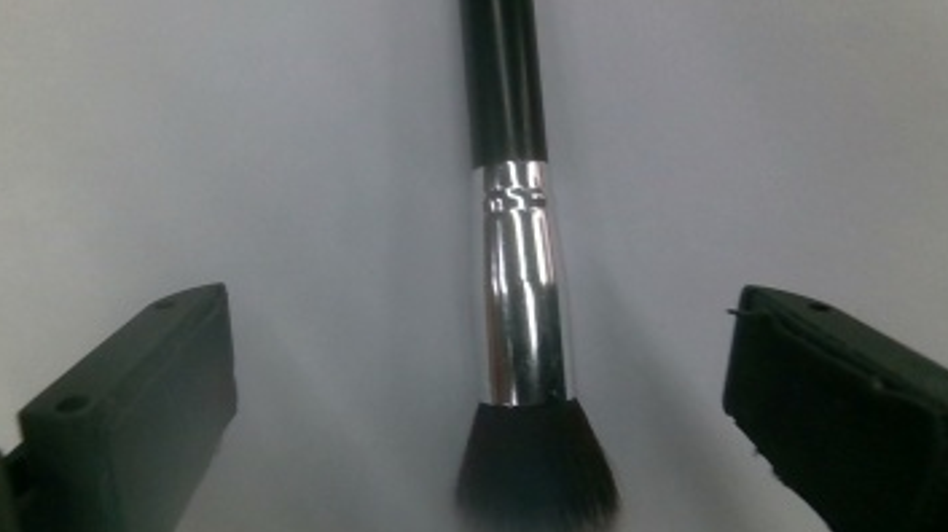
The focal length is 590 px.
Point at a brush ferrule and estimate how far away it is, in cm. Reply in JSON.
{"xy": [525, 313], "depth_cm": 12.0}
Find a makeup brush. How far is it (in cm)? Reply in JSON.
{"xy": [538, 498], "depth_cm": 11.2}
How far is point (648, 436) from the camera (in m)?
0.135
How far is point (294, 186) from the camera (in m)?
0.140
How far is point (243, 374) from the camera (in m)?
0.141
